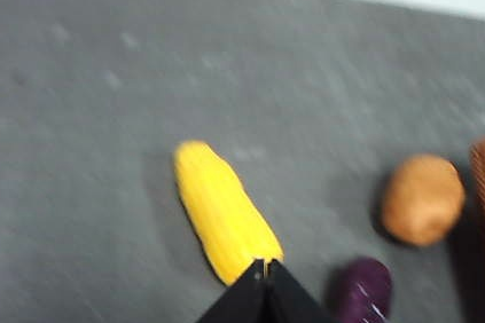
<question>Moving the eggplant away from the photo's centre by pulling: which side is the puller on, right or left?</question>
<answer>Right</answer>
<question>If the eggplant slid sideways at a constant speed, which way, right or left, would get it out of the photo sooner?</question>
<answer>Right</answer>
